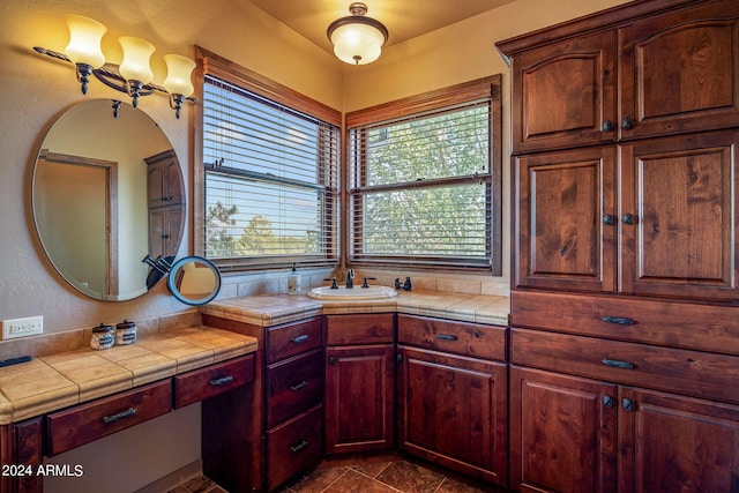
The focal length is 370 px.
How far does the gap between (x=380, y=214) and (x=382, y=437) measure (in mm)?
1592

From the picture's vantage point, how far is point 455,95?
2.55 m

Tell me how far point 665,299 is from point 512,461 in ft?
3.39

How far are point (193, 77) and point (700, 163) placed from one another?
2.45m

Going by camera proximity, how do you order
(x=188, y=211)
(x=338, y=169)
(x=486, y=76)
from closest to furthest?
(x=188, y=211) < (x=486, y=76) < (x=338, y=169)

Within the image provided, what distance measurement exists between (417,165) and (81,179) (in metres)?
2.02

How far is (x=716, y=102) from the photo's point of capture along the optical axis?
1417mm

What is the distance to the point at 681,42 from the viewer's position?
1474 millimetres

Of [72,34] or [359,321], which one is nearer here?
[72,34]

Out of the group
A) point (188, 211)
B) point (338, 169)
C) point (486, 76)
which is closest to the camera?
point (188, 211)

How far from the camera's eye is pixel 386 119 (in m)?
2.88

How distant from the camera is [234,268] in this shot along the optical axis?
2283mm

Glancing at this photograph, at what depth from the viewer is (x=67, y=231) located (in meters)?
1.62

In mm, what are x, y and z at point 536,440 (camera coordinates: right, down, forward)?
(795, 925, 1755)

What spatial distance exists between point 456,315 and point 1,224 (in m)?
2.04

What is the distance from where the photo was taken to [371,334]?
2.14 metres

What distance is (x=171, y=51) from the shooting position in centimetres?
198

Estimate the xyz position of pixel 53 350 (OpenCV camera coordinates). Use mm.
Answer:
(-1346, 443, 1569)

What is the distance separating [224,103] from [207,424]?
1875mm

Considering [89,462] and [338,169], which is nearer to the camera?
[89,462]

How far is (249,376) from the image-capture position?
1787 millimetres

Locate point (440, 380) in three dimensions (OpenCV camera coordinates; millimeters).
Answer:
(389, 733, 2016)

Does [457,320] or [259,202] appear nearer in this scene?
[457,320]
